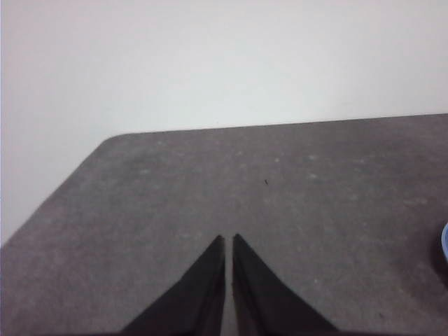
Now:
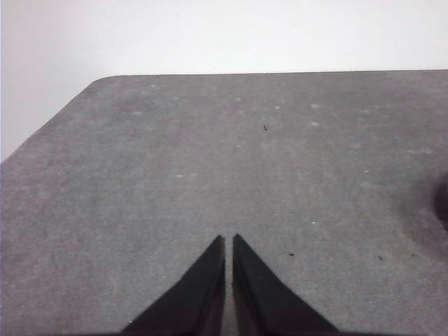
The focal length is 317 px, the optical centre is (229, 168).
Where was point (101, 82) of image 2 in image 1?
[111, 142]
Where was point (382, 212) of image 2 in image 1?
[381, 267]
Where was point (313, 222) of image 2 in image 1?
[315, 280]
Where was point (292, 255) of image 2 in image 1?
hidden
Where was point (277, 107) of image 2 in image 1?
[277, 160]
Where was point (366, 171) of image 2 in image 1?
[364, 224]
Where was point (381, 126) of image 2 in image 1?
[377, 176]
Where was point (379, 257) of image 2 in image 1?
[380, 315]
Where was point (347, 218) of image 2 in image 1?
[348, 274]
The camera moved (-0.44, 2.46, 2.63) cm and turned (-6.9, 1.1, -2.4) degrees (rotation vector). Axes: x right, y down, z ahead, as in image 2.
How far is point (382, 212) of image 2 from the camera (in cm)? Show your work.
Same point in image 1: (381, 267)
Lens distortion: small
Without the rotation = (381, 267) rotated by (6.9, -1.1, 2.4) degrees = (366, 232)
Shift in y = 232 - 212 = 20 px
Pixels from centre = 232 - 168 = 64 px
Depth = (focal length · move down - pixels from centre · move ahead) / shift = (317 · 2.46 - 64 · 2.63) / 20 = (779.82 - 168.32) / 20 = 611.5 / 20 = 30.6 cm
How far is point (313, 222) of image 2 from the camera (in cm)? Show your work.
Same point in image 1: (315, 280)
Lens distortion: small
Without the rotation = (315, 280) rotated by (6.9, -1.1, 2.4) degrees = (302, 241)
Shift in y = 241 - 222 = 19 px
Pixels from centre = 241 - 168 = 73 px
Depth = (focal length · move down - pixels from centre · move ahead) / shift = (317 · 2.46 - 73 · 2.63) / 19 = (779.82 - 191.99) / 19 = 587.83 / 19 = 30.9 cm
